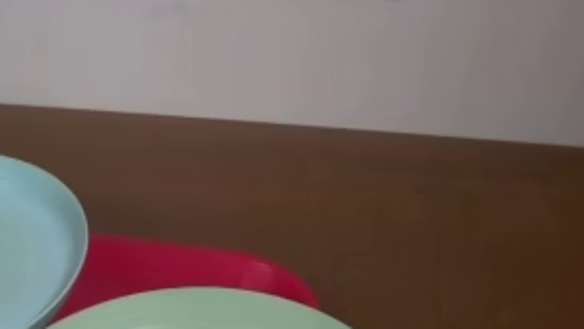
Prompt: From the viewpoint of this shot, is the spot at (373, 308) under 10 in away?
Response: nope

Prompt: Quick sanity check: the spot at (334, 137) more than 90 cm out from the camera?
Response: nope

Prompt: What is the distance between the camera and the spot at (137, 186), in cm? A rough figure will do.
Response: 50 cm or so.

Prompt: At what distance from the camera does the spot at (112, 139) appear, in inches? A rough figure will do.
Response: Around 23 in.

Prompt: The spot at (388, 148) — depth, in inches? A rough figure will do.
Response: I'd say 24 in.

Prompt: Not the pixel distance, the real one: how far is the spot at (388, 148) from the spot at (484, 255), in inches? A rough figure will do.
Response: About 6 in.

